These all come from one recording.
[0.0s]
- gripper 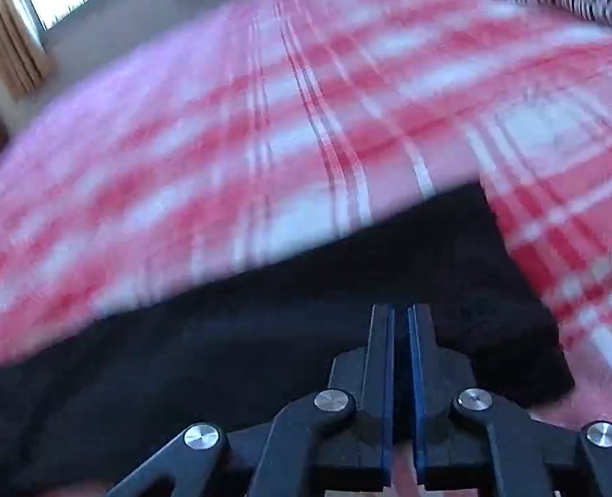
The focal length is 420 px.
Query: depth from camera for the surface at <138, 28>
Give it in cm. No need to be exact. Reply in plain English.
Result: It's about 205 cm away.
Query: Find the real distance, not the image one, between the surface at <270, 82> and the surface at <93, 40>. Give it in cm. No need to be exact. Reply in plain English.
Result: Close to 217 cm.
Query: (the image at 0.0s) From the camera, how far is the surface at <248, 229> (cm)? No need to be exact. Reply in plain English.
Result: Around 30 cm.
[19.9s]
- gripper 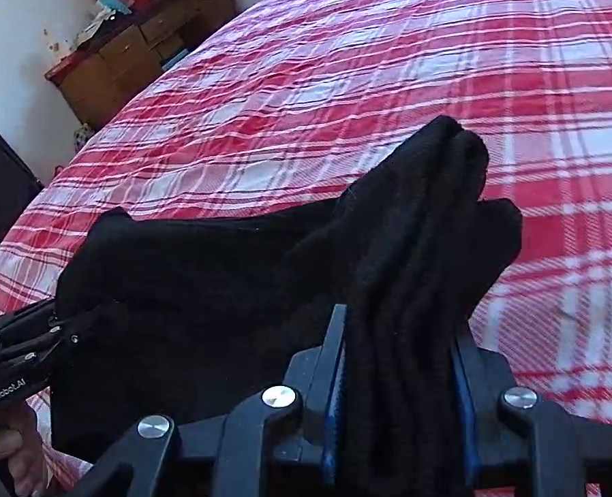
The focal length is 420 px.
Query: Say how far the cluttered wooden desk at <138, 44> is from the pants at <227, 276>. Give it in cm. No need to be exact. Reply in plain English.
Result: Estimated: 216 cm.
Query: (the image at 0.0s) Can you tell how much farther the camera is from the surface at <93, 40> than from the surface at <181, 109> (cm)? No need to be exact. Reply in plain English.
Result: About 140 cm.
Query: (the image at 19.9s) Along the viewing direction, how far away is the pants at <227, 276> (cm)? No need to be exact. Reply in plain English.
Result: It's roughly 20 cm from the lens.
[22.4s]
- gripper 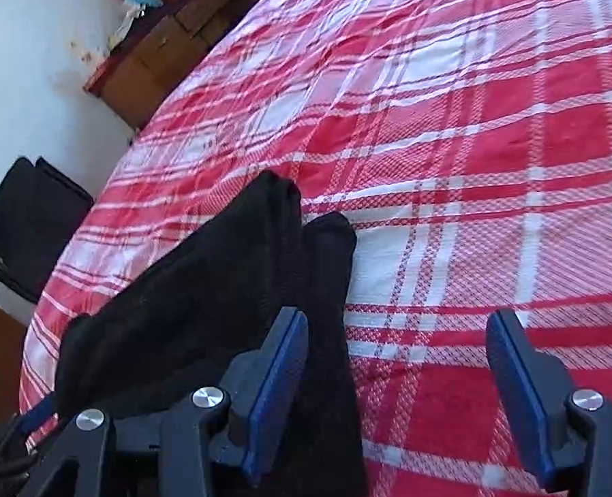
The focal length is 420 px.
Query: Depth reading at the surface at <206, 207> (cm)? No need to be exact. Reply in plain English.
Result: The camera is 34 cm from the surface at <206, 207>.
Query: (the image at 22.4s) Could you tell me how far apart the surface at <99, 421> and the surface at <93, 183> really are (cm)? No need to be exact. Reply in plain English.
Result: It's about 228 cm.
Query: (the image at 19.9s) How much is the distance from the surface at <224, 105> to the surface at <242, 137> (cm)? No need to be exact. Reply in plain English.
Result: Close to 15 cm.
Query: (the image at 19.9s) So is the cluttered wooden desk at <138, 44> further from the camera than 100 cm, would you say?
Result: Yes.
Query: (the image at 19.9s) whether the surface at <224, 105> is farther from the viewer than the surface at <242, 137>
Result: Yes.
